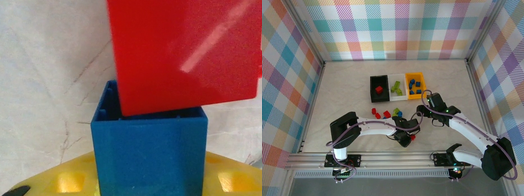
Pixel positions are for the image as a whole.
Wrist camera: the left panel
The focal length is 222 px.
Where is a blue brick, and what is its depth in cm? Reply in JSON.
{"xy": [150, 161], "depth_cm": 6.6}
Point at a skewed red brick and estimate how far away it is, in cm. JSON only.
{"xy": [189, 47], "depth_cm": 5.6}
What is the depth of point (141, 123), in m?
0.063
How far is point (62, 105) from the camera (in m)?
0.089
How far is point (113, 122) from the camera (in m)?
0.063
